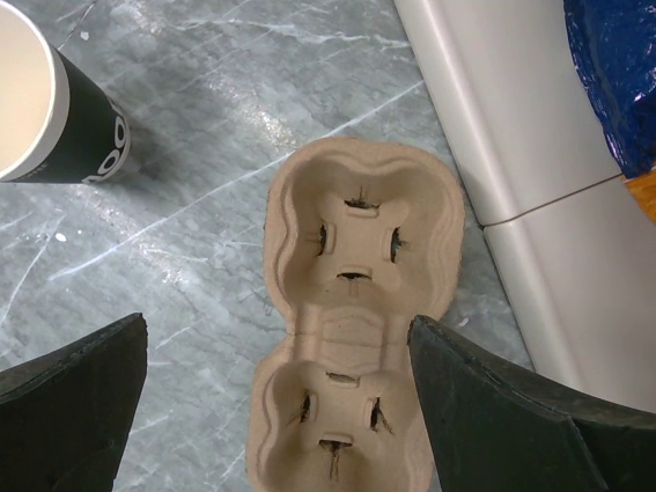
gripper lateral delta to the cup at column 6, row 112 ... 13.5 cm left
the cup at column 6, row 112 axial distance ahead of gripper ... 11.5 cm
